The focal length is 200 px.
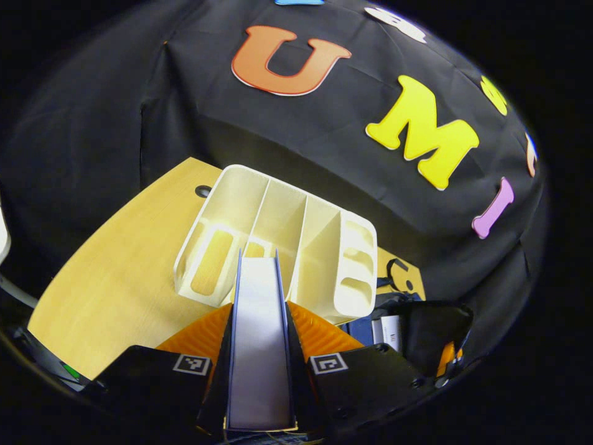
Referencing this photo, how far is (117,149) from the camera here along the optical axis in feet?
1.326

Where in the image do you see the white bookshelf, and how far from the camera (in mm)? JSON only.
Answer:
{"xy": [290, 228], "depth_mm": 434}

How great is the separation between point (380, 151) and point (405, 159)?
0.087m

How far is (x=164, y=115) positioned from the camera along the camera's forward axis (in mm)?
452

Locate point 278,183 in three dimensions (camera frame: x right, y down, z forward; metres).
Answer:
(-0.032, -0.082, 0.356)

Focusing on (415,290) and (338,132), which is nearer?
(338,132)

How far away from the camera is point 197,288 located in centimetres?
31.3

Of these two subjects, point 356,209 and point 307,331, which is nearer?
point 307,331

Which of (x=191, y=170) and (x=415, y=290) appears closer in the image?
(x=191, y=170)

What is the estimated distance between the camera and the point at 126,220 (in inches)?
12.68

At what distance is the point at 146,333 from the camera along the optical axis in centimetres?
20.8

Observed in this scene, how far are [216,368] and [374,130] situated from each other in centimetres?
61.2

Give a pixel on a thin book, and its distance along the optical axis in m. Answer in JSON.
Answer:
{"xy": [259, 353], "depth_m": 0.088}

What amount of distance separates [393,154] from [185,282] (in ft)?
2.121

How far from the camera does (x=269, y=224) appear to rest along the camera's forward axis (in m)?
0.428

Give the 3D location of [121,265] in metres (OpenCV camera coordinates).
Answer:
(-0.336, 0.098, 0.259)

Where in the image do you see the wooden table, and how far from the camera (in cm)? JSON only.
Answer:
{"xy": [110, 279], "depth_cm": 22.8}

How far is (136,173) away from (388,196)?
935 mm

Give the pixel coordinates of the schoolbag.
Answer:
(420, 327)

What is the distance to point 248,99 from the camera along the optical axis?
0.437m

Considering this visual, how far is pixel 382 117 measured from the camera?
44.0cm
